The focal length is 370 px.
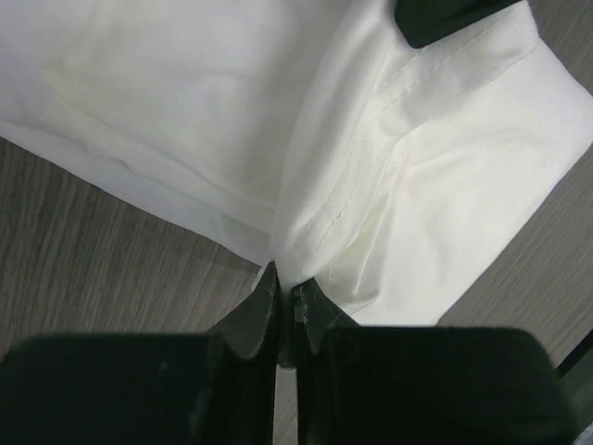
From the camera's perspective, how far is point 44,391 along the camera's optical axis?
0.03 meters

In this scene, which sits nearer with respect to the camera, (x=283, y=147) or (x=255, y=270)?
(x=283, y=147)

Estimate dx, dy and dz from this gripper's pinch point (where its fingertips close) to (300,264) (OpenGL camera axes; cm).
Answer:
(0.4, 0.5, 2.9)

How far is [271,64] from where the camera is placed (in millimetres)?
148

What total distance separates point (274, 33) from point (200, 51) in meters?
0.03

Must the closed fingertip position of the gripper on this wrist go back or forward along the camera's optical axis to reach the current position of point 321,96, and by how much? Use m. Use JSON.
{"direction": "back", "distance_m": 0.033}

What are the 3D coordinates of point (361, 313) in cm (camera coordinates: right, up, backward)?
(3.3, -4.6, -18.8)

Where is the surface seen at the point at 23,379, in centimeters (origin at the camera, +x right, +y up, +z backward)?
(-2.4, -1.3, -3.1)

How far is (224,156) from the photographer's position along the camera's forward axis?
155 mm

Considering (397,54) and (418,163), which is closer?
(397,54)

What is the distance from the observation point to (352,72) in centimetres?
11.1

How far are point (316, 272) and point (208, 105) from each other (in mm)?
80

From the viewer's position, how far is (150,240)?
0.17 meters

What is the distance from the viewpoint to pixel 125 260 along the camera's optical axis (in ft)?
0.57

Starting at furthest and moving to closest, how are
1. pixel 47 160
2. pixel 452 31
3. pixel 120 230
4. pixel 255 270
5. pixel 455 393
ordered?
pixel 255 270 > pixel 120 230 > pixel 47 160 > pixel 452 31 > pixel 455 393

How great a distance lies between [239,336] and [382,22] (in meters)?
0.10

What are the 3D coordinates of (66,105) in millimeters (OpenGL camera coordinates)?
(-76, 39, -119)

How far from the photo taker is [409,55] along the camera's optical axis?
0.369ft

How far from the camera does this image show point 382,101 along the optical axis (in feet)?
0.39

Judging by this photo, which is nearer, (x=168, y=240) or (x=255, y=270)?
(x=168, y=240)

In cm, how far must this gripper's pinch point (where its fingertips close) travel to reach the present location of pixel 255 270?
4.8

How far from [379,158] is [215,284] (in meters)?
0.11

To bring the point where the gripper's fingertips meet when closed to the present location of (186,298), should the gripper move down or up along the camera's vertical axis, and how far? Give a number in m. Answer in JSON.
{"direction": "down", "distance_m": 0.021}

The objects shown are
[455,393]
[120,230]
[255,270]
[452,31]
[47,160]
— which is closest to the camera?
[455,393]

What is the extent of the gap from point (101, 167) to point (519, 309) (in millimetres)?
287

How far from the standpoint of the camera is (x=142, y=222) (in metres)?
0.17

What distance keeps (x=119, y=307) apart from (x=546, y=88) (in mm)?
222
